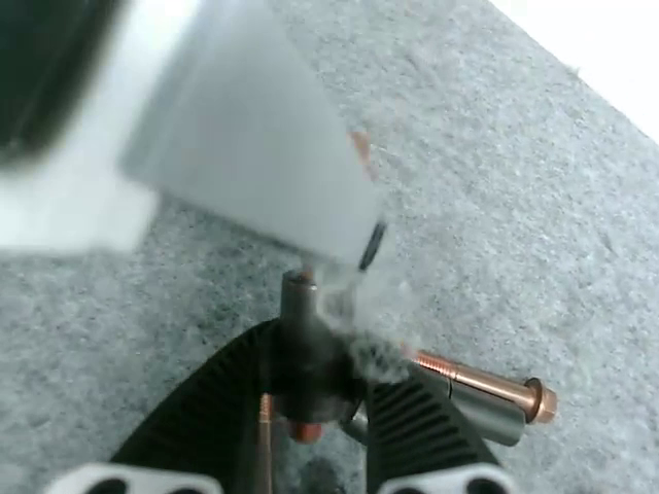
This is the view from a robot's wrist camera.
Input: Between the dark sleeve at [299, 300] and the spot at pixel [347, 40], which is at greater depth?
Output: the spot at pixel [347, 40]
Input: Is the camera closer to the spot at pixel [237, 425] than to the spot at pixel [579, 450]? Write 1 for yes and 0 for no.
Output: 1
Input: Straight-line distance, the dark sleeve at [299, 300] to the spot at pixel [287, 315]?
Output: roughly 0.2 inches
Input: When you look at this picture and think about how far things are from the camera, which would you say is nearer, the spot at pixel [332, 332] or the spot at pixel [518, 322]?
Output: the spot at pixel [332, 332]
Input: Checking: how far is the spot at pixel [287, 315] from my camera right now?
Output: roughly 4.1 inches
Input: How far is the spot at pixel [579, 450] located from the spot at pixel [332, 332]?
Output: roughly 6.2 inches
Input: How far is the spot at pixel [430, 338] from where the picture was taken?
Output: roughly 8.3 inches
